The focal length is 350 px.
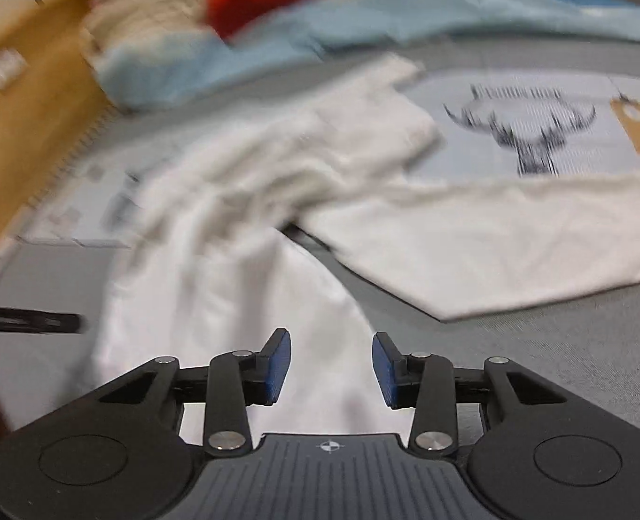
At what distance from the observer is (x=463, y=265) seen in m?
0.274

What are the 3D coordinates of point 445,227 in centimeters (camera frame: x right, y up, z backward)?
(11.4, 3.0, -30.9)

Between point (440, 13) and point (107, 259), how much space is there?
74.2 centimetres

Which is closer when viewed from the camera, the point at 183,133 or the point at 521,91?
the point at 521,91

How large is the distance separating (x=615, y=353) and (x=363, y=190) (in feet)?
0.964

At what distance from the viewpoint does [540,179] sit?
289 millimetres

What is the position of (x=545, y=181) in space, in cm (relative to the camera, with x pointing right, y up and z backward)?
(21.9, 7.7, -28.6)

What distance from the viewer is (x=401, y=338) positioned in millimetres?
262

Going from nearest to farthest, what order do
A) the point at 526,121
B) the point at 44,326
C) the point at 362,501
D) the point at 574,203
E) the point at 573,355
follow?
1. the point at 362,501
2. the point at 573,355
3. the point at 44,326
4. the point at 574,203
5. the point at 526,121

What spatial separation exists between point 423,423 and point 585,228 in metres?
0.288

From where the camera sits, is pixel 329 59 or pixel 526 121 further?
pixel 329 59

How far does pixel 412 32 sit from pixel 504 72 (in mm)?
219

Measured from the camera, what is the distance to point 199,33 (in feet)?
2.601

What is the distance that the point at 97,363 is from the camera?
0.383 meters

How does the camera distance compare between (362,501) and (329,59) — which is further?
(329,59)

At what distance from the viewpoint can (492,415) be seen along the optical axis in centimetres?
7.0

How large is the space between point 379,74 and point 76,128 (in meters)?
1.107

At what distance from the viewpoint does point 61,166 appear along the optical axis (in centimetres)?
97.4

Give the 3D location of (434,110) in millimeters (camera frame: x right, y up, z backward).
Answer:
(153, 202, -427)

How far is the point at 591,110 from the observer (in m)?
0.320

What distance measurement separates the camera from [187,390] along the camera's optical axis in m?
0.085

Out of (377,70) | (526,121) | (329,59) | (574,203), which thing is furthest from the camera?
(329,59)

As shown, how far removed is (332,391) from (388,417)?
0.162 ft
